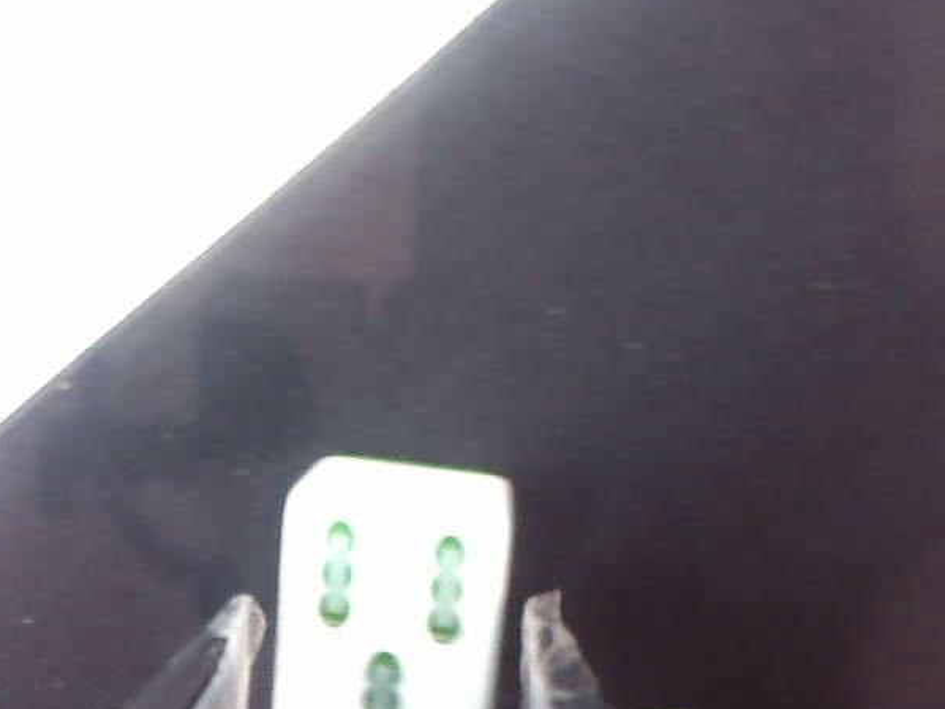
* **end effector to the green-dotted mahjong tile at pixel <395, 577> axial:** 1.3 cm
